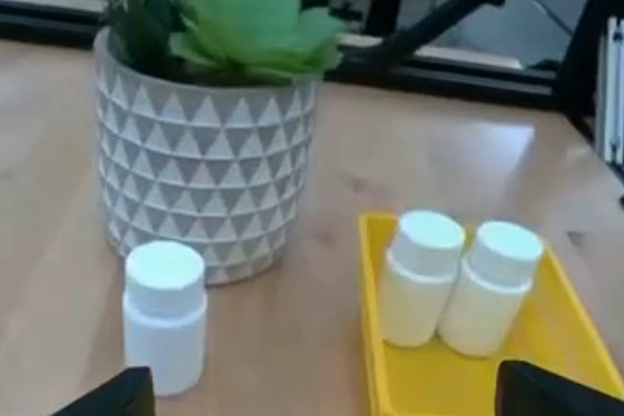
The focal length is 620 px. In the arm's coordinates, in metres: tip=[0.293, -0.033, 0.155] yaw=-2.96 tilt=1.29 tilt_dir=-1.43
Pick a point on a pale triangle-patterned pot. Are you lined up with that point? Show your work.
Pale triangle-patterned pot: at (203, 145)
Where the gripper would land, going straight down: below the picture
Offset right in the picture ≈ -0.034 m
Offset up in the picture ≈ 0.222 m
Picture right, in the arm's axes = (cos(yaw), sin(yaw)) = (cos(-2.96), sin(-2.96)) = (-0.984, -0.181)
Picture up, in the arm's axes = (-sin(yaw), cos(yaw)) = (0.181, -0.984)
Move = offset right × picture right + offset up × picture up = -0.034 × (-0.984, -0.181) + 0.222 × (0.181, -0.984) = (0.074, -0.212) m
New position = tip + move = (0.293, -0.033) + (0.074, -0.212) = (0.367, -0.245) m
Distance to move = √(0.074² + (-0.212)²) = 0.225 m
Lined up (within 0.02 m)? 0.225 ≥ 0.02, so no
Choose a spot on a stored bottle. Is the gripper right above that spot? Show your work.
Stored bottle: at (499, 266)
Where the gripper would land, going straight down: below the picture
Offset right in the picture ≈ 0.124 m
Offset up in the picture ≈ 0.185 m
Picture right, in the arm's axes = (cos(yaw), sin(yaw)) = (cos(-2.96), sin(-2.96)) = (-0.984, -0.181)
Picture up, in the arm's axes = (-sin(yaw), cos(yaw)) = (0.181, -0.984)
Move = offset right × picture right + offset up × picture up = 0.124 × (-0.984, -0.181) + 0.185 × (0.181, -0.984) = (-0.089, -0.204) m
New position = tip + move = (0.293, -0.033) + (-0.089, -0.204) = (0.204, -0.237) m
Distance to move = √((-0.089)² + (-0.204)²) = 0.223 m
Lined up (within 0.02 m)? 0.223 ≥ 0.02, so no
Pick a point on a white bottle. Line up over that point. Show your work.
White bottle: at (165, 266)
Where the gripper would land, going straight down: below the picture
Offset right in the picture ≈ -0.044 m
Offset up in the picture ≈ 0.153 m
Picture right, in the arm's axes = (cos(yaw), sin(yaw)) = (cos(-2.96), sin(-2.96)) = (-0.984, -0.181)
Picture up, in the arm's axes = (-sin(yaw), cos(yaw)) = (0.181, -0.984)
Move = offset right × picture right + offset up × picture up = -0.044 × (-0.984, -0.181) + 0.153 × (0.181, -0.984) = (0.071, -0.143) m
New position = tip + move = (0.293, -0.033) + (0.071, -0.143) = (0.364, -0.176) m
Distance to move = √(0.071² + (-0.143)²) = 0.160 m
Lined up before moving (within 0.02 m)? 0.160 ≥ 0.02, so no
